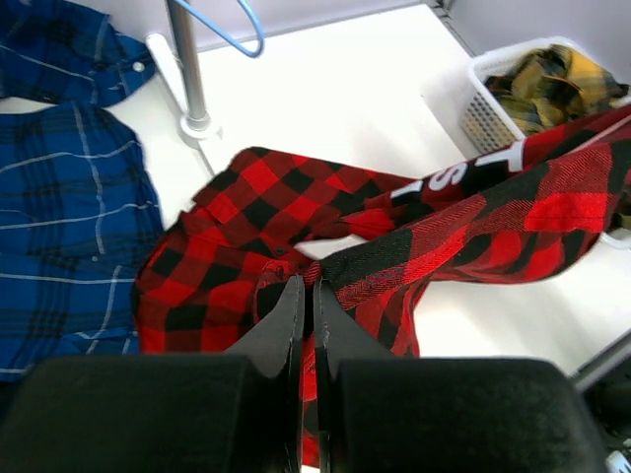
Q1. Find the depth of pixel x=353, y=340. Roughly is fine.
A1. 3 inches.

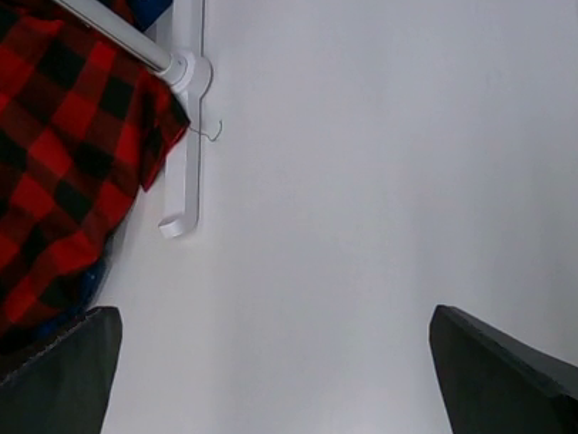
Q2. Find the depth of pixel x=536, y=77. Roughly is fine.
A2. 17 inches.

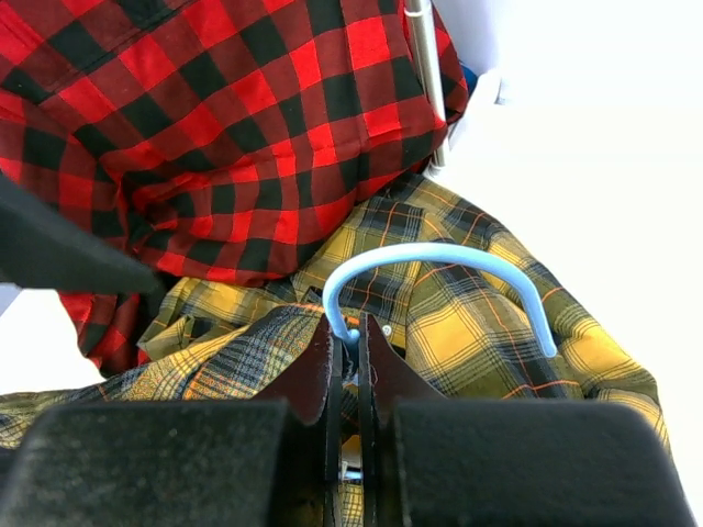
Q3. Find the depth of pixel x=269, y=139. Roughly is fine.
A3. 20 inches.

